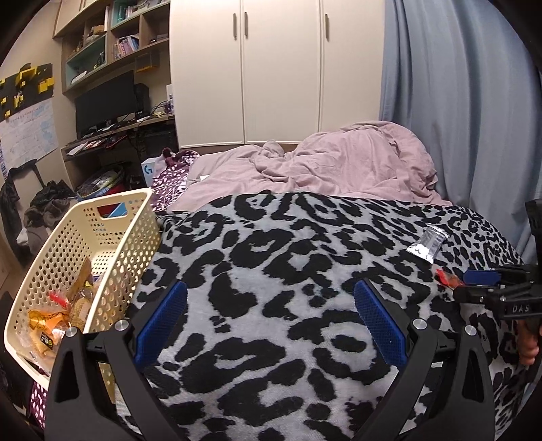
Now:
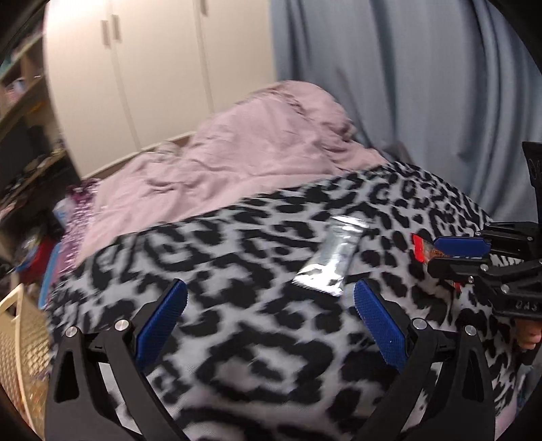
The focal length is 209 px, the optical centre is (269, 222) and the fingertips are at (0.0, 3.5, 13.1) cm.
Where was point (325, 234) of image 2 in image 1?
[423, 233]
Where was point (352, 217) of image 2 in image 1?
[439, 228]
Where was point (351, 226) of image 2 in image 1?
[440, 233]
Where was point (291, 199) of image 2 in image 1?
[400, 208]
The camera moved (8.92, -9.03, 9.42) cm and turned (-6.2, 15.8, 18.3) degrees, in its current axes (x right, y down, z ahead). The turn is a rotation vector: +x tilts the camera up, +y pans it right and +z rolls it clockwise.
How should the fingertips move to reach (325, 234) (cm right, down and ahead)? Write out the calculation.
Same point in image 1: (423, 233)
Lens distortion: too large to triangulate
Estimated depth ≈ 21.8 cm
Right of the camera ≈ 6.1 cm
Down from the camera ≈ 1.2 cm
Offset = (right, down, depth) - fingertips = (6.1, 1.2, 21.8) - (0.0, 3.5, 13.1) = (6.1, -2.3, 8.7) cm
If I closed now, would that point be between the fingertips? no
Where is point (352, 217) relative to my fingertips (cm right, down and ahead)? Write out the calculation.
Same point in image 1: (439, 228)
Lens distortion: too large to triangulate
Estimated depth ≈ 21.9 cm
Right of the camera ≈ 9.2 cm
Down from the camera ≈ -0.6 cm
Offset = (right, down, depth) - fingertips = (9.2, -0.6, 21.9) - (0.0, 3.5, 13.1) = (9.2, -4.1, 8.8) cm
If I closed now, would that point be between the fingertips? no
